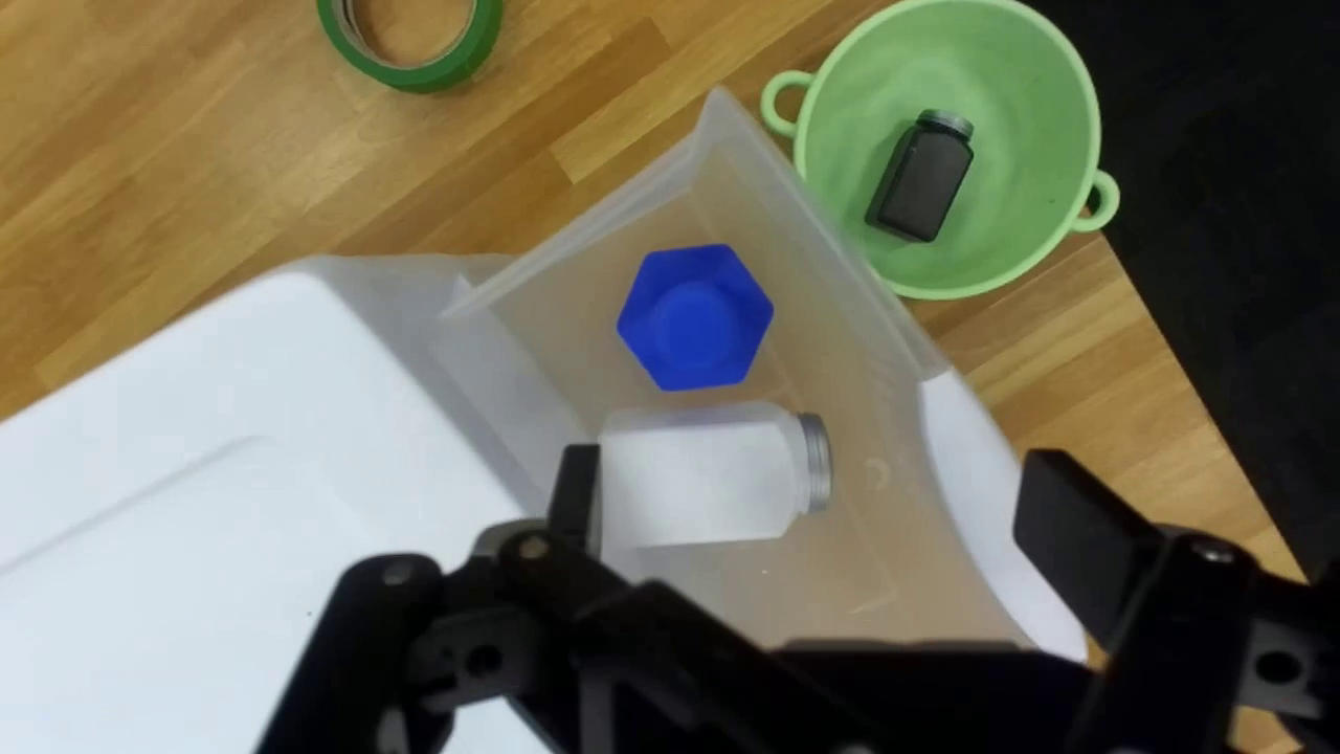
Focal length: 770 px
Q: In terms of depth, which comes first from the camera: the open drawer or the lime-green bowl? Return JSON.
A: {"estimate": "open drawer"}
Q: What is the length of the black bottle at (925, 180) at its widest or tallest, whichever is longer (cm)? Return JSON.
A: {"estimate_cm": 7.0}
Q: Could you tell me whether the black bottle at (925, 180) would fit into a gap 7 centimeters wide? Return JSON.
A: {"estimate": true}
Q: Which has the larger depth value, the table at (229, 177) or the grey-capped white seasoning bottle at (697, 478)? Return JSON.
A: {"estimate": "table"}
